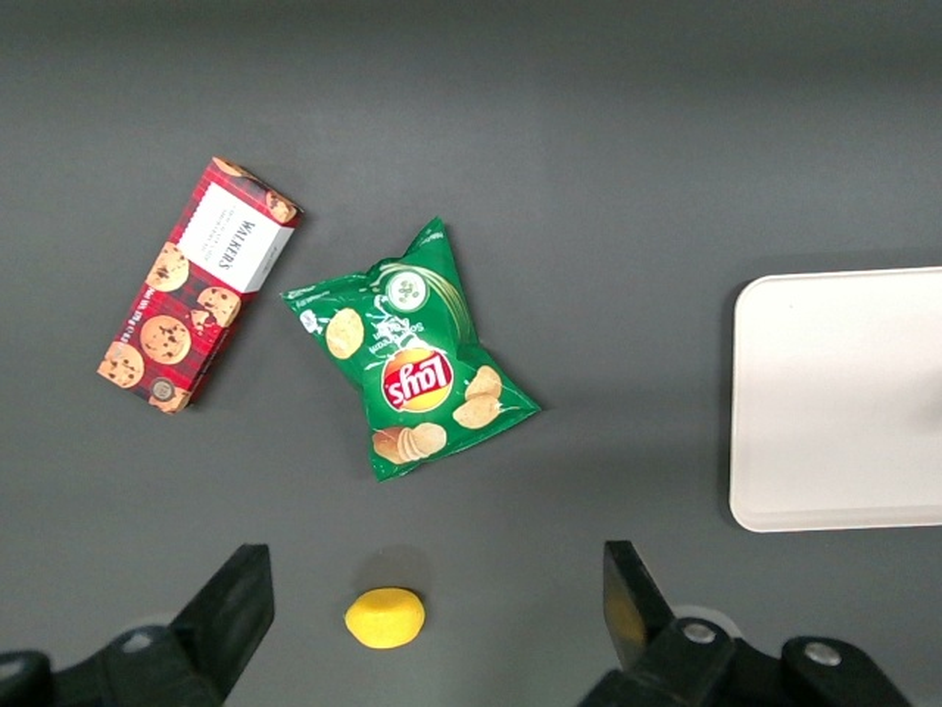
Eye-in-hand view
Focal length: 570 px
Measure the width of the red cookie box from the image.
approx. 0.083 metres

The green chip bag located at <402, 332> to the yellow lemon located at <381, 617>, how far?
approx. 0.283 metres

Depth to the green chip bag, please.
approx. 0.499 metres

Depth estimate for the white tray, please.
approx. 0.558 metres

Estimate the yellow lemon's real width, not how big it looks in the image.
approx. 0.078 metres

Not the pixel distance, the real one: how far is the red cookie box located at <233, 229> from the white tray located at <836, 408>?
approx. 0.589 metres

